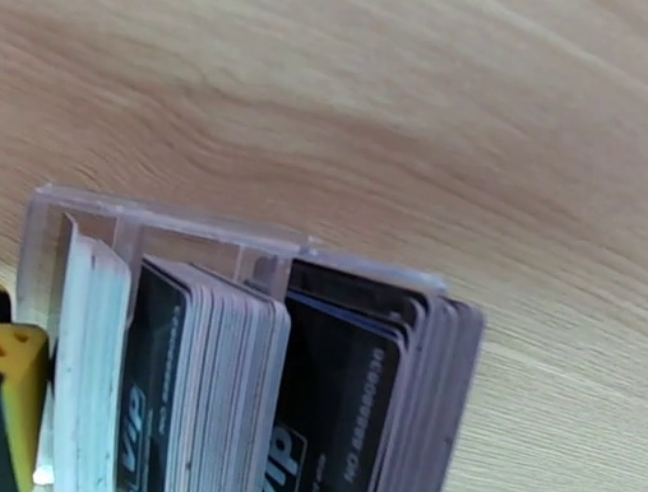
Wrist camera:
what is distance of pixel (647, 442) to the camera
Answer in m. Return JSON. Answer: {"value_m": 0.189}
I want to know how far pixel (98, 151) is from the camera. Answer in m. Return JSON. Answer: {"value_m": 0.160}
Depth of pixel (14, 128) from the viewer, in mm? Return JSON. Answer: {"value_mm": 155}
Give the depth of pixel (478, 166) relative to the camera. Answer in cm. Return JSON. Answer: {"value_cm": 17.4}
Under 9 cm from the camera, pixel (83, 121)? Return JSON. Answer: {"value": false}
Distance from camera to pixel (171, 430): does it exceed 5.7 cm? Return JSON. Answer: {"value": true}
